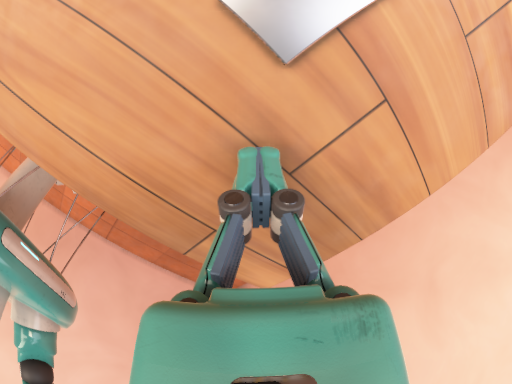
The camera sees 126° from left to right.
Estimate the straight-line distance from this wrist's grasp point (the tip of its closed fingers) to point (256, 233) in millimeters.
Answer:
95

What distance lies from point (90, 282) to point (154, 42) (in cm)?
156.5

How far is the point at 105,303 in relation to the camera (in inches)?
44.42

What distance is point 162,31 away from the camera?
0.102 m

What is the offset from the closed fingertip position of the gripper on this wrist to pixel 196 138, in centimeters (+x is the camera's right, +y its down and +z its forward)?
(-4.2, -2.7, 1.5)

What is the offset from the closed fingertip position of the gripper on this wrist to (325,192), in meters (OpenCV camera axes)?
(0.056, 0.010, 0.050)

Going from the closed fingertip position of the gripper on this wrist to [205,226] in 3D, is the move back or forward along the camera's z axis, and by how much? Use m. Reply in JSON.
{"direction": "forward", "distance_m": 0.074}

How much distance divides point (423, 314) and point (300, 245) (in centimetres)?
112.8

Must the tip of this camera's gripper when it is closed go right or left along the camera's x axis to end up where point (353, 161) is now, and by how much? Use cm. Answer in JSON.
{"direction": "right", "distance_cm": 7.3}

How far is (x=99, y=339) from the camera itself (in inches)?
37.60

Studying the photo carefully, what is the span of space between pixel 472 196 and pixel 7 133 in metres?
1.501

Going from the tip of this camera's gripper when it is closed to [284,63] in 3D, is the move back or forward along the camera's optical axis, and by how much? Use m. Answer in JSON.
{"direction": "back", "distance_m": 0.021}

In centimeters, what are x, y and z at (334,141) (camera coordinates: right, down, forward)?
(5.5, -3.6, 15.5)

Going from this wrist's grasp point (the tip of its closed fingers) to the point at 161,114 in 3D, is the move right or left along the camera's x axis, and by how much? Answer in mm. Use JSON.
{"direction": "left", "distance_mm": 63}

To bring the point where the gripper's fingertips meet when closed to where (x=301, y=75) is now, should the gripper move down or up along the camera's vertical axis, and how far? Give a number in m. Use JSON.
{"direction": "up", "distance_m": 0.060}

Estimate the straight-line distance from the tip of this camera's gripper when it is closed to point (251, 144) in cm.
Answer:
3.0

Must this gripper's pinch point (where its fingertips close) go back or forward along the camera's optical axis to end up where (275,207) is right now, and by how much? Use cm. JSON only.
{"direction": "back", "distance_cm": 3.6}

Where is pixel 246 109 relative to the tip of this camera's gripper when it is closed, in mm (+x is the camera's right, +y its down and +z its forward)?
(-8, -42, 2)

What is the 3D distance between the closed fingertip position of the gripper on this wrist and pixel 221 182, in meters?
0.049

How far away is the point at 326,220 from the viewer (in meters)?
0.210
